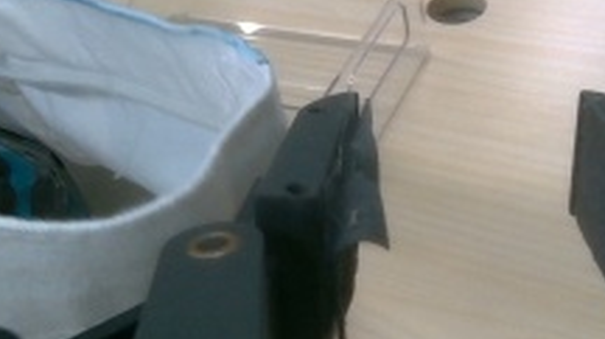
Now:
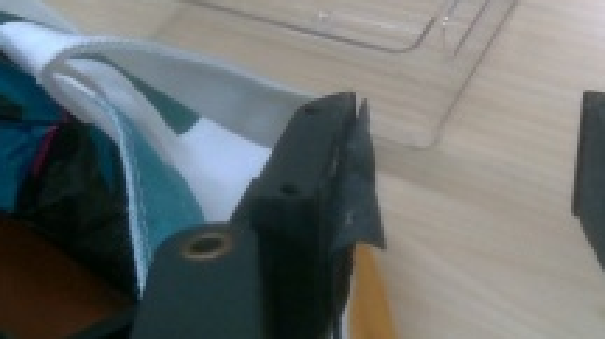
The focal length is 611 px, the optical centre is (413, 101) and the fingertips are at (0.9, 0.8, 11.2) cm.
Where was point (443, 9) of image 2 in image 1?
[348, 67]
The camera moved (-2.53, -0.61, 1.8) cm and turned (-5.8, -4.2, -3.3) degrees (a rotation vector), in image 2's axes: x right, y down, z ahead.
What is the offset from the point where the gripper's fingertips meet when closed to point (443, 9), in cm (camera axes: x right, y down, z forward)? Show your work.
Match in image 1: (348, 67)
Lens distortion: small
With the camera's turn undone = (348, 67) rotated by (5.8, 4.2, 3.3) degrees = (396, 2)
Shift in x = 396 − 443 = -47 px
Pixels from centre = 396 − 413 = -17 px
Depth = (focal length × move right − pixels from centre × move ahead) ÷ shift = (611 × (-2.53) − (-17) × 1.8) ÷ (-47) = (-1545.83 − (-30.6)) ÷ (-47) = -1515.23 ÷ (-47) = 32.2 cm
Right of the camera = (x − centre x) × depth ÷ focal length = (443 − 413) × 32.2 ÷ 611 = 1.6 cm
Down from the camera = (y − centre y) × depth ÷ focal length = (9 − 101) × 32.2 ÷ 611 = -4.8 cm
Offset = (right, down, depth) − fingertips = (1.6, -4.8, 32.2) − (0.9, 0.8, 11.2) = (0.7, -5.6, 21.0) cm
Between the fingers? no
